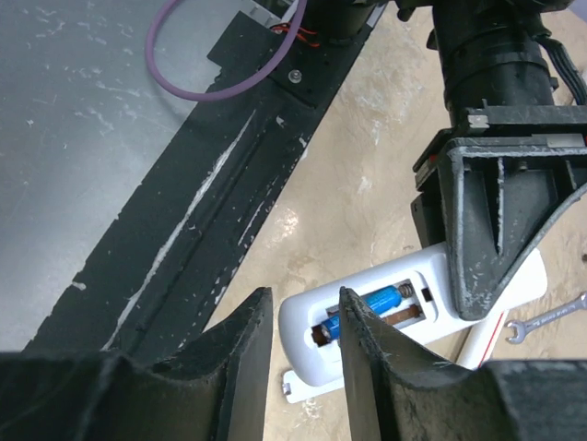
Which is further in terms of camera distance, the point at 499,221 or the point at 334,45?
the point at 334,45

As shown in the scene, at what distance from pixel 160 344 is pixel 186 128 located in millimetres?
190

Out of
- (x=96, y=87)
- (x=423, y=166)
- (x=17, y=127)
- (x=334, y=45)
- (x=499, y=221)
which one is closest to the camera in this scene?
(x=499, y=221)

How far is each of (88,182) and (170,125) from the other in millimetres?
85

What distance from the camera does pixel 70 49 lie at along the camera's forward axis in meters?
0.359

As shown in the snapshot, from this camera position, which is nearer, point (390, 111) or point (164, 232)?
point (164, 232)

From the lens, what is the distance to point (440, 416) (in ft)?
0.146

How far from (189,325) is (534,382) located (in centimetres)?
33.3

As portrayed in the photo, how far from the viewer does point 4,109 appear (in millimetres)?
336

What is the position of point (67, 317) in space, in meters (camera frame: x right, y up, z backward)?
(-0.175, -0.076, -0.316)

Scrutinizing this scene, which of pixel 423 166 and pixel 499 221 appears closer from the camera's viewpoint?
pixel 499 221

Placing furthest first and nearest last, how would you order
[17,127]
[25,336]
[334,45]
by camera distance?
[334,45] → [17,127] → [25,336]

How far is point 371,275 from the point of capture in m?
0.199

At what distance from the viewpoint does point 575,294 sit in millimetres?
445

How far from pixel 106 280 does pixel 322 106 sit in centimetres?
25.8

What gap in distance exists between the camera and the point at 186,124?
37.1 centimetres

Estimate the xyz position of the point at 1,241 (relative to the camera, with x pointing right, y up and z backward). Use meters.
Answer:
(-0.225, -0.016, -0.316)

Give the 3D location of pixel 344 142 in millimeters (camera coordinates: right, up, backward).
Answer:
(52, 79, -408)

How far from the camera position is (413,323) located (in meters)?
0.193

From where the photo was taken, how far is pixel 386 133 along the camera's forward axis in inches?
16.68

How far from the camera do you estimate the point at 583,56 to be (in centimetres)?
52.7

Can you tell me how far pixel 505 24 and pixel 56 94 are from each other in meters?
0.345

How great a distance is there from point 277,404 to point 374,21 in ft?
1.341
